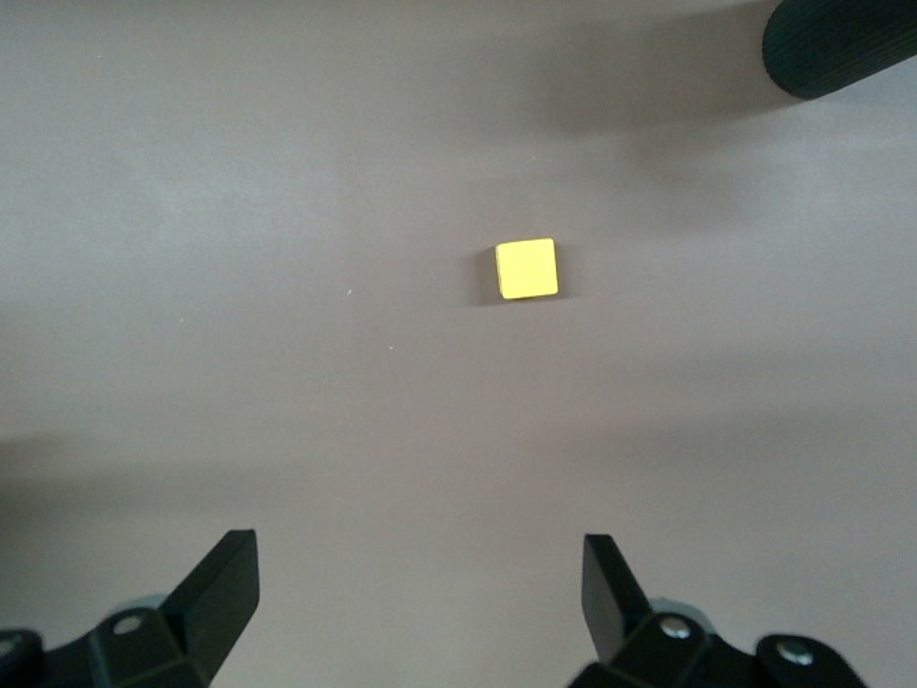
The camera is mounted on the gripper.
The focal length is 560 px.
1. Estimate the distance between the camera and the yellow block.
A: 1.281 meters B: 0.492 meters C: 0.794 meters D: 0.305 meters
B
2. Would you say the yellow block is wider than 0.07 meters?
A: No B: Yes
A
